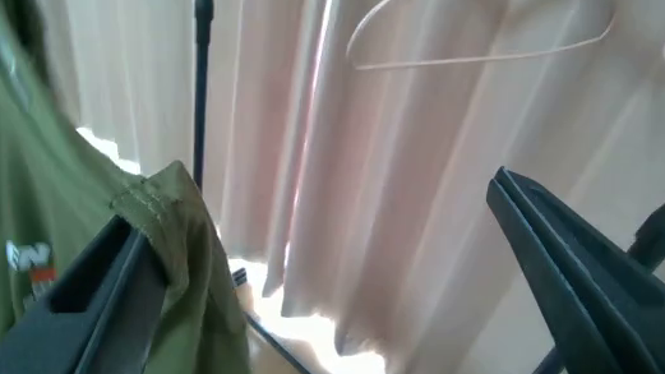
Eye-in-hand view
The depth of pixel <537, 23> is 60.2 cm.
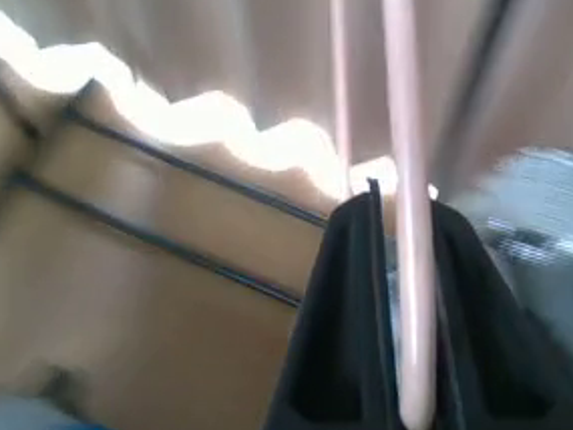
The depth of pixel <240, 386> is 105.2 cm.
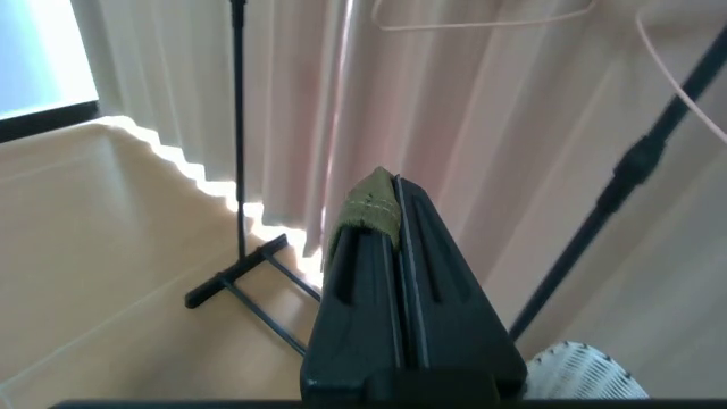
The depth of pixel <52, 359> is 90.7 cm.
